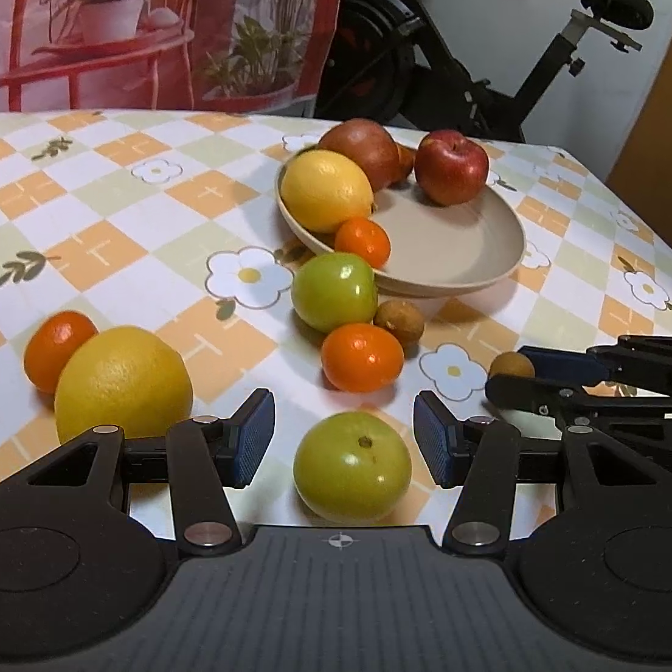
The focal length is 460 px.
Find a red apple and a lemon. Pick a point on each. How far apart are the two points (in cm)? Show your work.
Red apple: at (450, 162), depth: about 34.6 cm
Lemon: at (126, 379), depth: about 15.5 cm
Offset in the image plane: about 21.6 cm
Depth offset = 34.6 - 15.5 = 19.1 cm
Distance = sqrt(offset in the image plane^2 + depth offset^2) = sqrt(21.6^2 + 19.1^2) = 28.8 cm
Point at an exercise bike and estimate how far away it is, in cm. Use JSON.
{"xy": [373, 77], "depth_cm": 129.9}
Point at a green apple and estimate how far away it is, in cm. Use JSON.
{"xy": [352, 464], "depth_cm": 15.8}
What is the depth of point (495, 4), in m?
1.198
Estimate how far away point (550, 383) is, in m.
0.204
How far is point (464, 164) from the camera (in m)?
0.346
